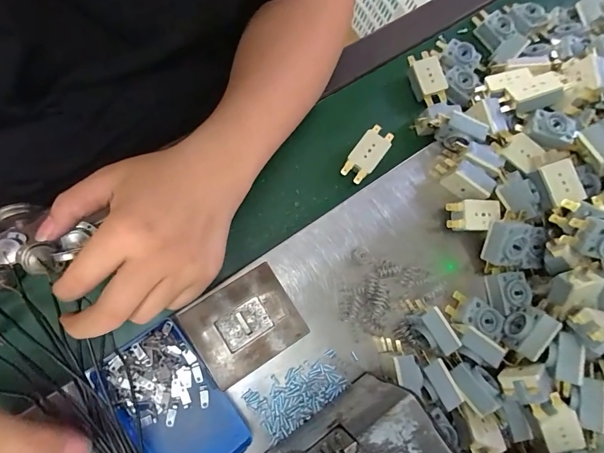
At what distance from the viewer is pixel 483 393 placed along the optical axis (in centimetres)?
28.5

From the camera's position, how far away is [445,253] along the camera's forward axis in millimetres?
354

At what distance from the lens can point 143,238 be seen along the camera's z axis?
203 millimetres

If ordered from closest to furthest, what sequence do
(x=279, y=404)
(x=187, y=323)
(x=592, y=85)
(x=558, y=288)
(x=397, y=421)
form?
(x=397, y=421) < (x=187, y=323) < (x=279, y=404) < (x=558, y=288) < (x=592, y=85)

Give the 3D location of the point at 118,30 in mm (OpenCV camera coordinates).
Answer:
(-147, -156, 276)

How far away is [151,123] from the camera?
1.017 feet

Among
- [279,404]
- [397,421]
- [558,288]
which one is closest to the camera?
[397,421]

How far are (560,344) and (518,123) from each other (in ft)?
0.641

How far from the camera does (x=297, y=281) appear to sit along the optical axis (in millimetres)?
311

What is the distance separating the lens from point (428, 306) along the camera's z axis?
303mm

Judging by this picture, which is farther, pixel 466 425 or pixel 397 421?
pixel 466 425

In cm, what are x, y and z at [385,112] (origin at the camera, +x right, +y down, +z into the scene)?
(8.3, -11.6, 37.9)

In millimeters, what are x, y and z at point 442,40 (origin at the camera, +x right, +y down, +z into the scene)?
(156, -209, 429)

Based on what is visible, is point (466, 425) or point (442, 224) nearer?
point (466, 425)

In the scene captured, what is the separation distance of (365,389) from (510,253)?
0.565ft

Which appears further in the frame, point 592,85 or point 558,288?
point 592,85

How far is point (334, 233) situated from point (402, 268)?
0.215 feet

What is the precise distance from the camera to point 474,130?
0.348 metres

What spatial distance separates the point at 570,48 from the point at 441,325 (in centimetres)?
33.1

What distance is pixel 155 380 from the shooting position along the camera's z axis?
0.259m

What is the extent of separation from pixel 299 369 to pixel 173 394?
3.94 inches

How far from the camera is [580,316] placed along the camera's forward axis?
0.288 metres

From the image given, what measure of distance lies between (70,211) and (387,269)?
0.813ft
